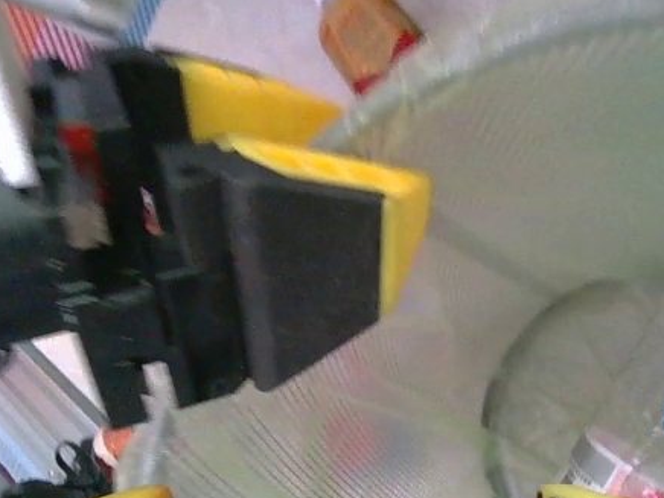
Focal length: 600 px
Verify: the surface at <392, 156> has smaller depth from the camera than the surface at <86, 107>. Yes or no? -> no
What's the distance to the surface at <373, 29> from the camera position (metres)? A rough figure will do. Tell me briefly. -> The depth of the surface at <373, 29> is 0.42 m.
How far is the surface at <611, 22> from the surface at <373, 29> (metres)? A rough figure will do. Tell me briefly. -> Measured point to point, the surface at <611, 22> and the surface at <373, 29> are 0.32 m apart.
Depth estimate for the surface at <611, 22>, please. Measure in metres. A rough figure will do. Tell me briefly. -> The surface at <611, 22> sits 0.13 m from the camera.
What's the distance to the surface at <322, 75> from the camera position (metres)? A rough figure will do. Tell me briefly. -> From the viewpoint of this photo, the surface at <322, 75> is 0.52 m away.
